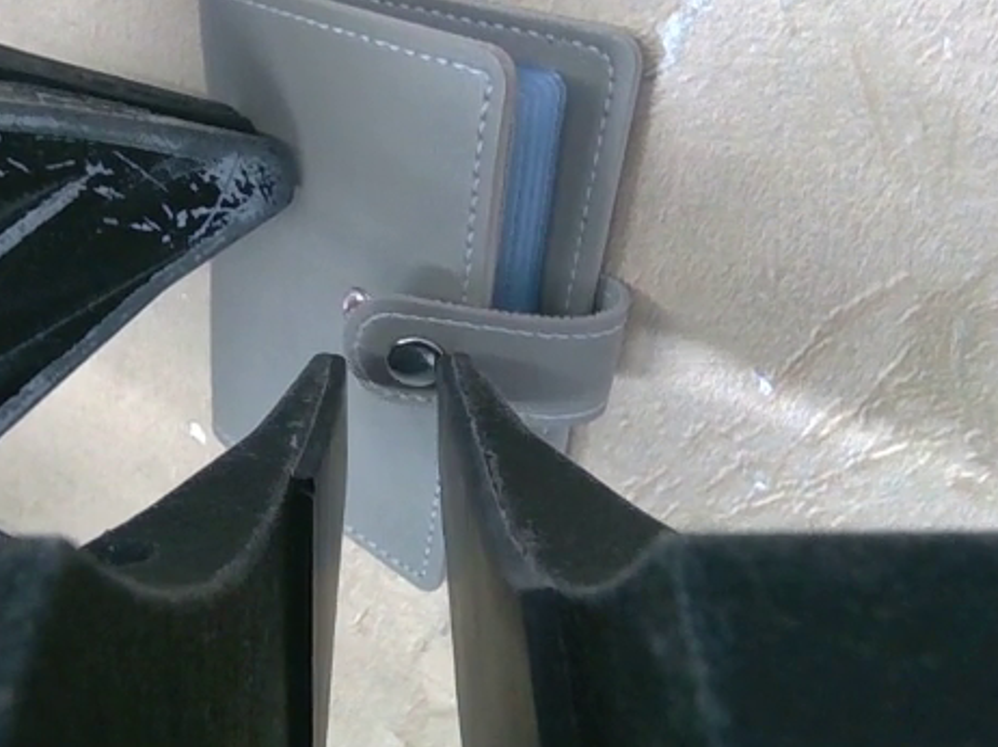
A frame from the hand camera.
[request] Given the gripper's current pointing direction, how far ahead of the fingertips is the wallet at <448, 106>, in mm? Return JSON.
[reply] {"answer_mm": 26}
